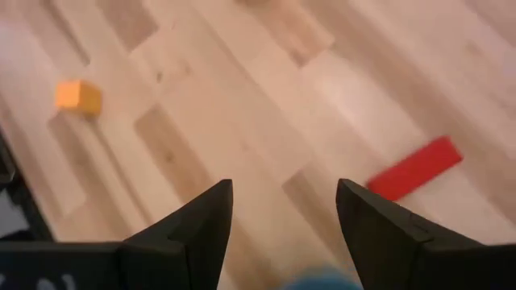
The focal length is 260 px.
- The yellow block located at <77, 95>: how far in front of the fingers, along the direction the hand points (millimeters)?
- about 176 mm
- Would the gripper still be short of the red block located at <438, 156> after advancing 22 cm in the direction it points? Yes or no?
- no
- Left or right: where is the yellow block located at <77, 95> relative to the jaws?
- left
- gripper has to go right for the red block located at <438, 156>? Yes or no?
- yes
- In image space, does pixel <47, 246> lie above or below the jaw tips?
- below
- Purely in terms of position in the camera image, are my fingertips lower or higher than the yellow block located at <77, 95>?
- lower
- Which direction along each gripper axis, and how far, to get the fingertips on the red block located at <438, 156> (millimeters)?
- right 138 mm, down 29 mm, forward 107 mm
